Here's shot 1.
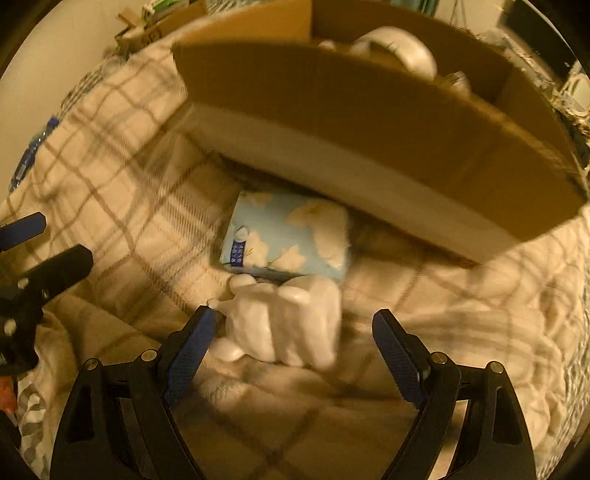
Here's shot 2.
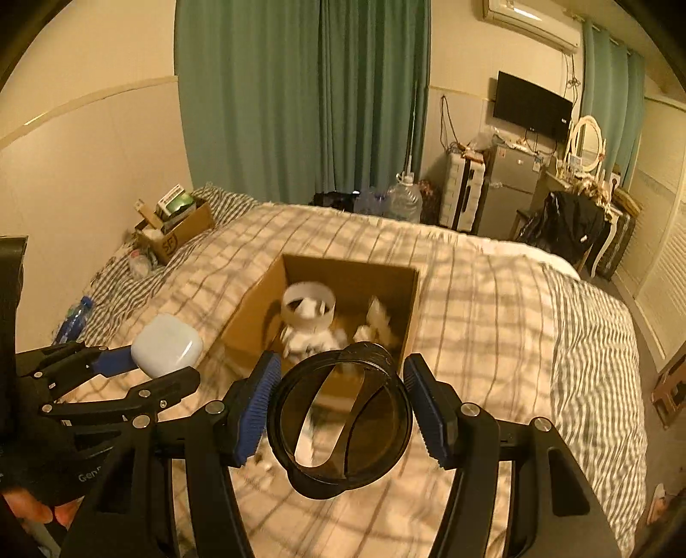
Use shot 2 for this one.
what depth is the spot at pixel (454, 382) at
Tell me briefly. That's 34.1 cm.
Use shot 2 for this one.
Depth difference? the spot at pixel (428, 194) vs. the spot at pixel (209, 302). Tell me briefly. Something like 154.5 cm.
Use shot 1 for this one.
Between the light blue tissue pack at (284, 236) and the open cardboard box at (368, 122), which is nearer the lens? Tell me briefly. Should be the open cardboard box.
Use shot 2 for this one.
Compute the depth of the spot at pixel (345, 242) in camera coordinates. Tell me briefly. About 59.9 cm.
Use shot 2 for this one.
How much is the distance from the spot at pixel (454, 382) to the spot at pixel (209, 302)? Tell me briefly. Straight line: 43.8 cm.
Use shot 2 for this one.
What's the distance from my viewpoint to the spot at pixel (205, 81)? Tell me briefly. Around 79.2 cm.
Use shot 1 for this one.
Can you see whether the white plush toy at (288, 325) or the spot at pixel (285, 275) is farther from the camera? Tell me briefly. The spot at pixel (285, 275) sits farther back.
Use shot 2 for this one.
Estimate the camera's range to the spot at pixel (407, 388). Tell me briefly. Estimated at 10.0 cm.
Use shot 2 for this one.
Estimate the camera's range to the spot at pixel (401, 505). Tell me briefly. Roughly 19.4 cm.
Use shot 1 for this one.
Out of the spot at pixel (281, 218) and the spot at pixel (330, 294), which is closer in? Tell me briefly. The nearer one is the spot at pixel (330, 294).
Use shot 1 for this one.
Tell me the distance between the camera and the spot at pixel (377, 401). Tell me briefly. It's roughly 8.3 cm from the lens.
